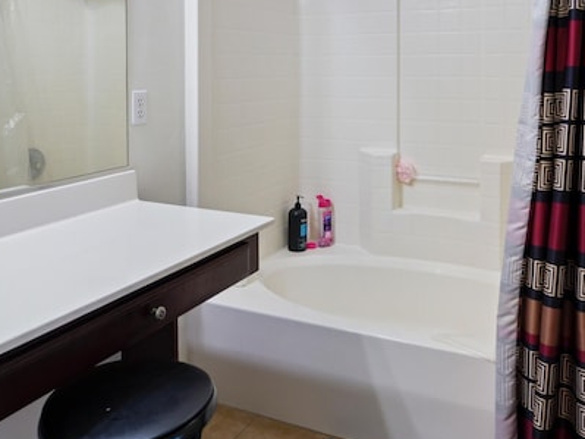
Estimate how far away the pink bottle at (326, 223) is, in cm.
286.7
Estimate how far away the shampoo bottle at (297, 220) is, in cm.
277.3
